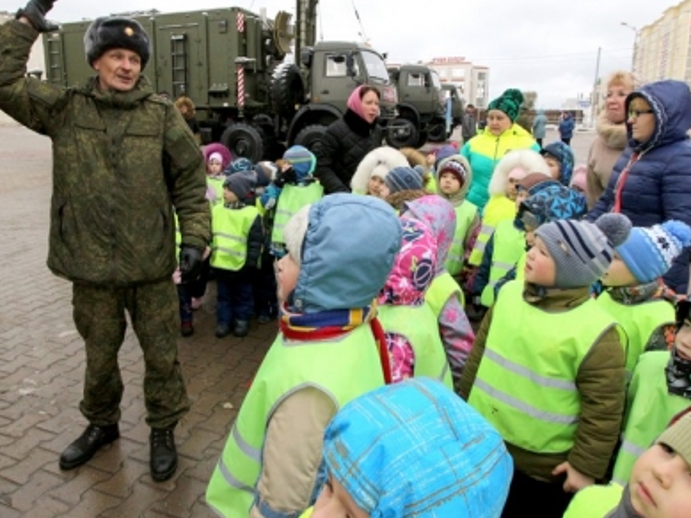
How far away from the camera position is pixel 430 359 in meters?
2.17

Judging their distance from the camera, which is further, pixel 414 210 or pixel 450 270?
pixel 450 270

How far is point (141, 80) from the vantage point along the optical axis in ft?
8.94

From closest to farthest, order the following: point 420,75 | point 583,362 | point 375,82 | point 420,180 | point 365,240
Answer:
point 365,240, point 583,362, point 420,180, point 375,82, point 420,75

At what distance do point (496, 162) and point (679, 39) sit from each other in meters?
90.9

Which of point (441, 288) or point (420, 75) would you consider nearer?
point (441, 288)

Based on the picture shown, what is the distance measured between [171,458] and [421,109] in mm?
16390

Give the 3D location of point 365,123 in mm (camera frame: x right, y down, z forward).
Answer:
(155, -1103, 4563)

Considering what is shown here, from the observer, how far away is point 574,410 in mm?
2010

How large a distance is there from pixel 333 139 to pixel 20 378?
112 inches

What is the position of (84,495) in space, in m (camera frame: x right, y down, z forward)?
(-1.24, 1.12, 2.75)

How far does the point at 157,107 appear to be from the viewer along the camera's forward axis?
8.77 feet

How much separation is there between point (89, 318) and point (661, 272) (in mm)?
2573

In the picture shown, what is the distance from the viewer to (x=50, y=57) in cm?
1527

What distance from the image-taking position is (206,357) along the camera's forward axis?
4.32 metres

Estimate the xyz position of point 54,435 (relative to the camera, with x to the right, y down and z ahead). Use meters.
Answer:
(-1.65, 0.99, 3.24)

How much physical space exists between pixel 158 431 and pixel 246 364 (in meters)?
1.28

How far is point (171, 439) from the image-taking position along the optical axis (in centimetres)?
299

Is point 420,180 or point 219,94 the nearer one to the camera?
point 420,180

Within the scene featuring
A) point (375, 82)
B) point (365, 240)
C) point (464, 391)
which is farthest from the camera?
point (375, 82)

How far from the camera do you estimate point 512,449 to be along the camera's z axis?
6.89ft

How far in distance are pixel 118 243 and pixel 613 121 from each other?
3.50 m

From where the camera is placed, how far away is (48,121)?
2.58 meters
